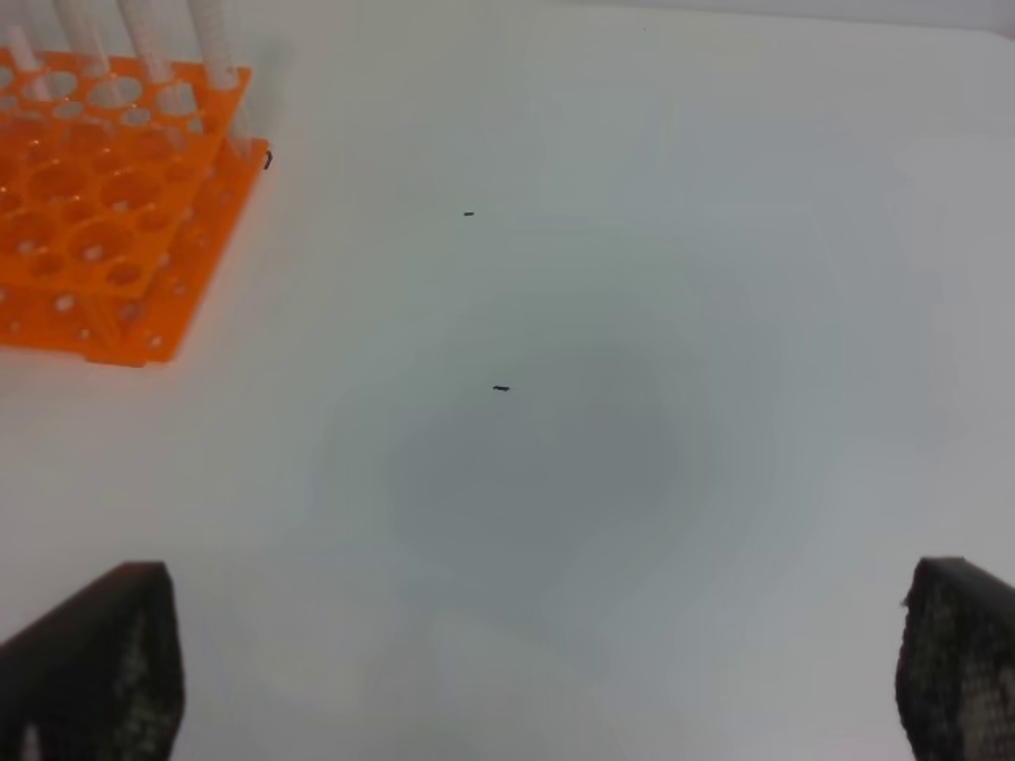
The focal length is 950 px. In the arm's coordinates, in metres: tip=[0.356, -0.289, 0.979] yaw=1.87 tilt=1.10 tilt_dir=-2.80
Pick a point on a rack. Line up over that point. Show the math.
Rack: at (110, 240)
Going straight down, the gripper lands: below the picture
Offset right in the picture: about -0.204 m
Offset up in the picture: about 0.295 m
Picture right, in the arm's axes = (cos(yaw), sin(yaw)) = (cos(1.87), sin(1.87)) = (-0.295, 0.956)
Picture up, in the arm's axes = (-sin(yaw), cos(yaw)) = (-0.956, -0.295)
Move = offset right * picture right + offset up * picture up = -0.204 * (-0.295, 0.956) + 0.295 * (-0.956, -0.295) = (-0.222, -0.282) m
Goal = tip + move = (0.356, -0.289) + (-0.222, -0.282) = (0.134, -0.571) m
Distance to move = sqrt((-0.222)^2 + (-0.282)^2) = 0.359 m
Lined up already (within 0.02 m)? 0.359 >= 0.02, so no
